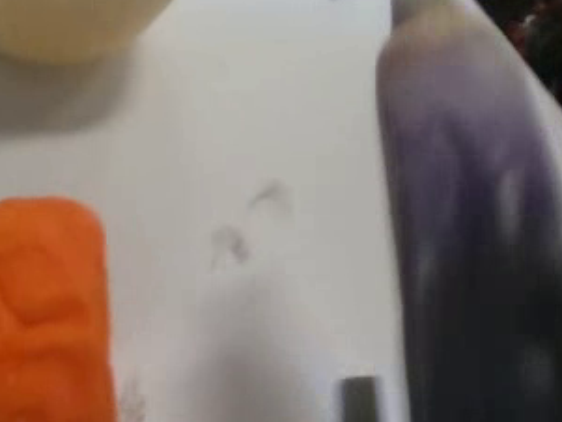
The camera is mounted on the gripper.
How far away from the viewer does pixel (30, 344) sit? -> About 19.8 cm
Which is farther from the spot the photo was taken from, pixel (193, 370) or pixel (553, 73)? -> Pixel (553, 73)
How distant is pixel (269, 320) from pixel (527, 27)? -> About 47.2 cm
